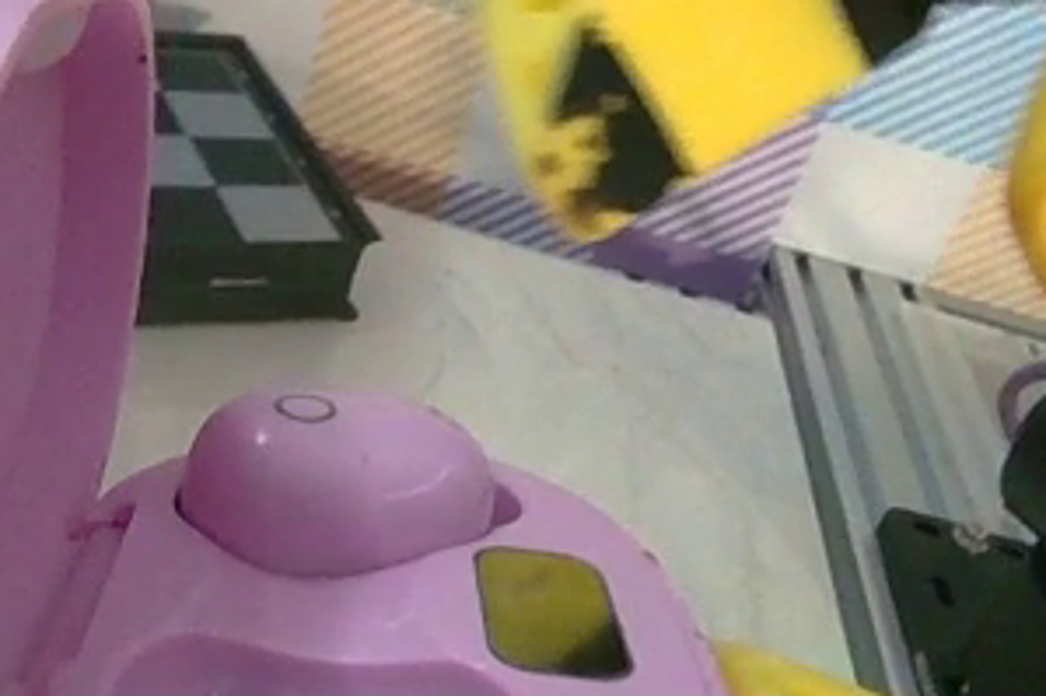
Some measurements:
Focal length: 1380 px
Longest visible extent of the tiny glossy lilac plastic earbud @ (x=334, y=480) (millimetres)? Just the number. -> 21
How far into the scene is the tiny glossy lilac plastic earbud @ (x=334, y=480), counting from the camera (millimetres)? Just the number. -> 85
